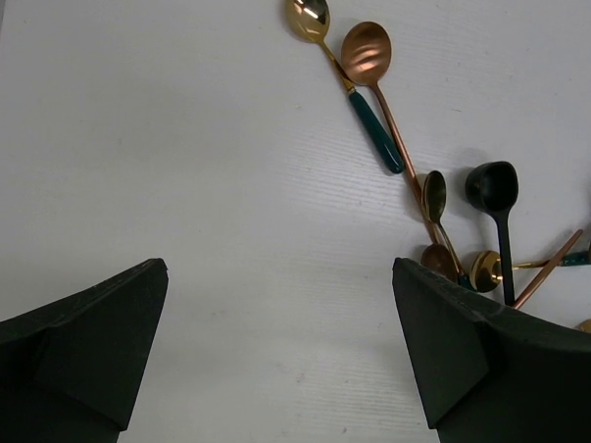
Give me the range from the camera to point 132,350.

0.120 m.

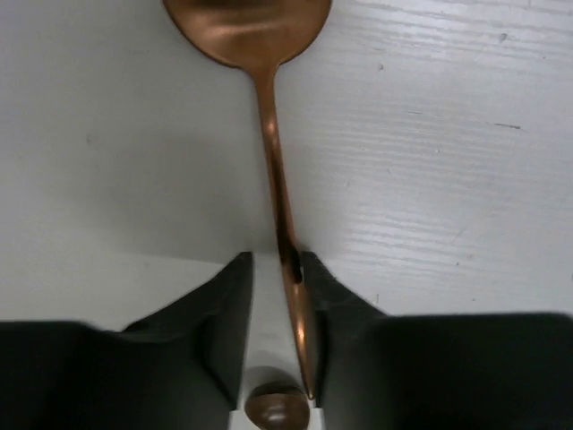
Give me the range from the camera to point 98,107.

0.121 m.

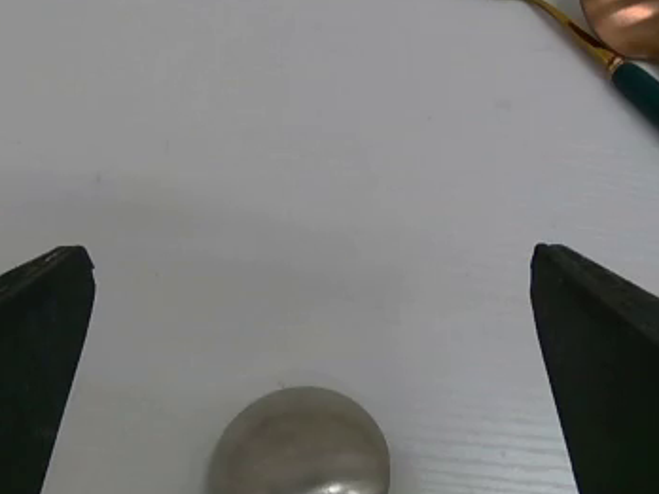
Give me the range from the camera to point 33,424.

0.127 m.

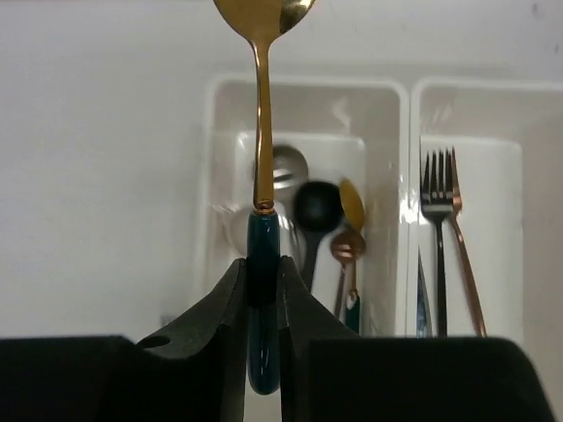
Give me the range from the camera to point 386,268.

0.275 m.

